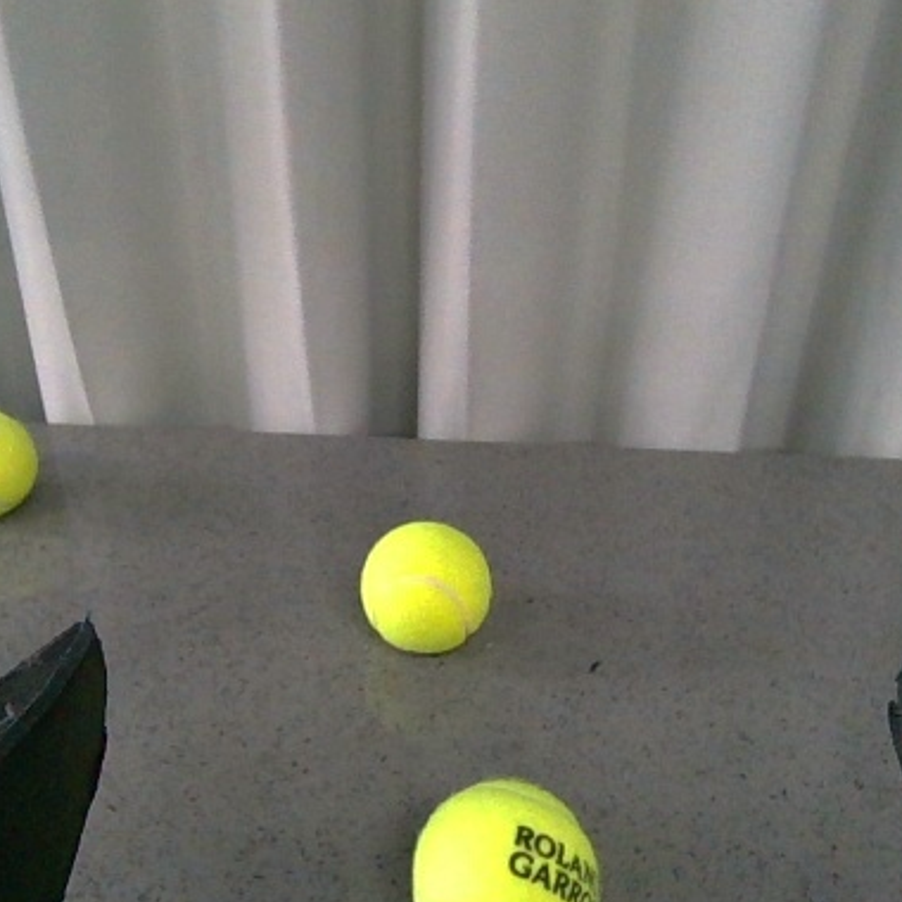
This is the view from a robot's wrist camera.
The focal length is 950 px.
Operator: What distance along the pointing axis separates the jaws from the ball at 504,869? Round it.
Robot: 13 cm
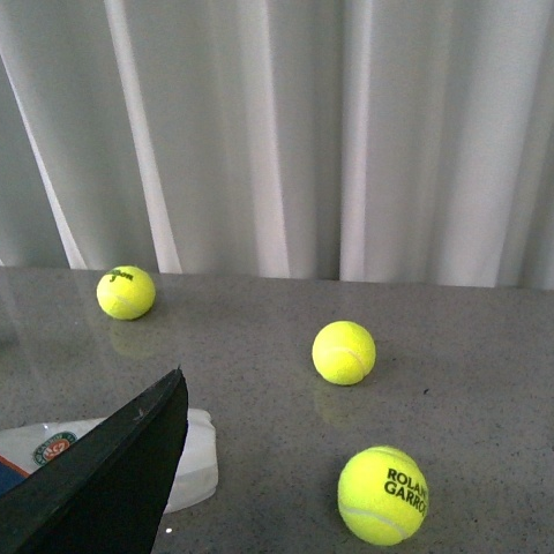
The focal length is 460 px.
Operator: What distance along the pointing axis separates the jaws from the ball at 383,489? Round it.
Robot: 13 cm
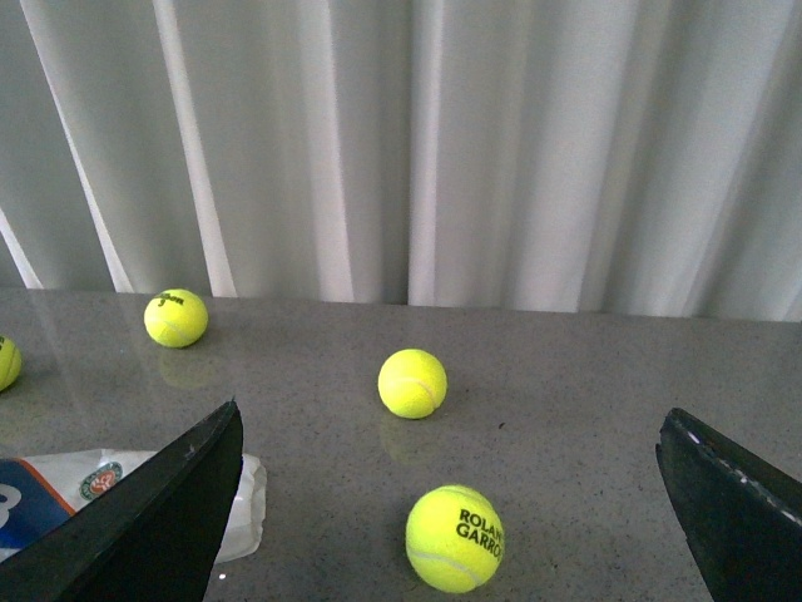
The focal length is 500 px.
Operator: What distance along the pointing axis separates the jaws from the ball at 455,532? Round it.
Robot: 12 cm
